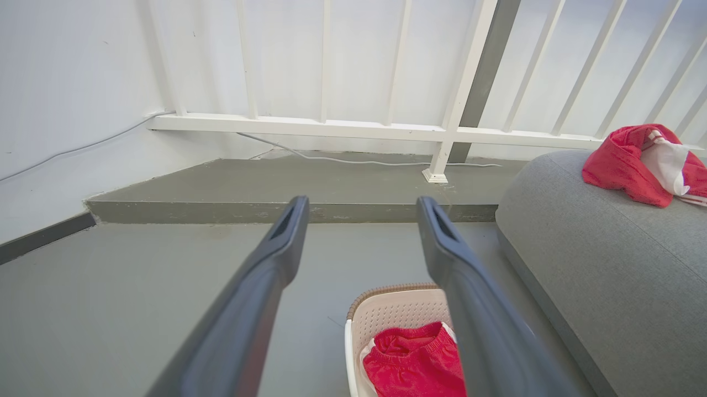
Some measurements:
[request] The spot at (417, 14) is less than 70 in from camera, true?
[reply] Yes
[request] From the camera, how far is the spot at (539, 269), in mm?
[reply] 566 mm
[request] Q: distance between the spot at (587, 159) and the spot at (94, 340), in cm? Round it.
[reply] 102 cm
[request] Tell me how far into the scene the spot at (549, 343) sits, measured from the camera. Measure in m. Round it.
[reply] 0.55 m
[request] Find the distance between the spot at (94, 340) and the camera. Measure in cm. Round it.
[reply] 48 cm
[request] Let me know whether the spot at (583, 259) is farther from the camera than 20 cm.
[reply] Yes
